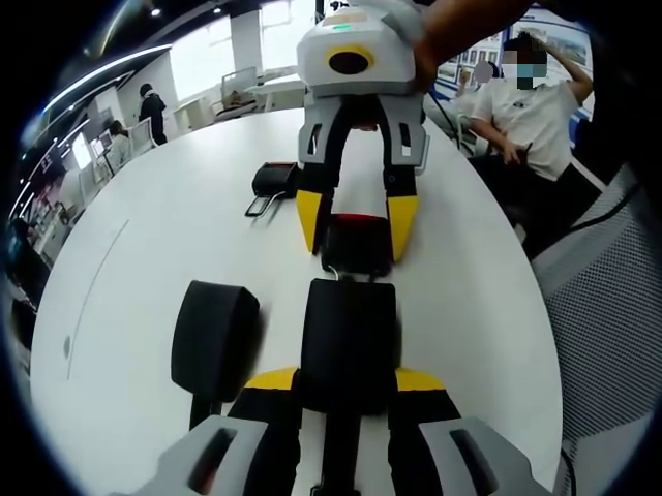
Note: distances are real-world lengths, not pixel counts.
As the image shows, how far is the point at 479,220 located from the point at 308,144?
194 millimetres

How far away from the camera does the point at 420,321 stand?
143mm

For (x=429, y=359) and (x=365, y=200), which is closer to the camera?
(x=429, y=359)

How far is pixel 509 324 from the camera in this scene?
0.135 meters

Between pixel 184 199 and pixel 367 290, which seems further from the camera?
pixel 184 199

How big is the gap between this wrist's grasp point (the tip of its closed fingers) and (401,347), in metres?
0.039

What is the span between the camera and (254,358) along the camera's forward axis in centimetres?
12.7

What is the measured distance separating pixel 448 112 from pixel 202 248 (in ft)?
6.070

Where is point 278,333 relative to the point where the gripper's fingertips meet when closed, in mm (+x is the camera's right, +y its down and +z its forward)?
(-46, -13, 23)

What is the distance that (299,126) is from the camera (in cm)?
38.4

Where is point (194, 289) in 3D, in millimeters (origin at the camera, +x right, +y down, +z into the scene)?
(-98, 16, 122)

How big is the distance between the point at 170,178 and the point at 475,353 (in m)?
0.507

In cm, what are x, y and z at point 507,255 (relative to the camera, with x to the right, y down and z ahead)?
(16.9, -1.0, 17.8)

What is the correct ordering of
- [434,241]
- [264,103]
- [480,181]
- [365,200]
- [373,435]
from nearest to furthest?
[373,435] → [434,241] → [365,200] → [480,181] → [264,103]

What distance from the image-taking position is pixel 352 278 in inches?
6.44

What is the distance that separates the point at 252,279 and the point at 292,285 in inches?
1.34

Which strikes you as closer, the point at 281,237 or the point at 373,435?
the point at 373,435

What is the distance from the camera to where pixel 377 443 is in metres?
0.095

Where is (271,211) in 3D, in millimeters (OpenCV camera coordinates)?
(-73, -56, 212)

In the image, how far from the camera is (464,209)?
0.217 meters

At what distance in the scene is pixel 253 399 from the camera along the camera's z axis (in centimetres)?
7.4

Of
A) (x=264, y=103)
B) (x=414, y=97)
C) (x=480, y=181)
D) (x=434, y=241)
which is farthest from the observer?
(x=264, y=103)

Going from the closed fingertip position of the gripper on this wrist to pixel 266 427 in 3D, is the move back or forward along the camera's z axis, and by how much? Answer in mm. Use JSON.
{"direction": "back", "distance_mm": 59}

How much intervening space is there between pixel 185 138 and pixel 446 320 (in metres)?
0.773

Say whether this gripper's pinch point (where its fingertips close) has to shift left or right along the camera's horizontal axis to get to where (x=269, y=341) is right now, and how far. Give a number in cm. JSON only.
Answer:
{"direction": "left", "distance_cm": 5.2}

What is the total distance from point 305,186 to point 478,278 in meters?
0.163

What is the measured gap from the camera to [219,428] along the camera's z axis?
0.166 feet
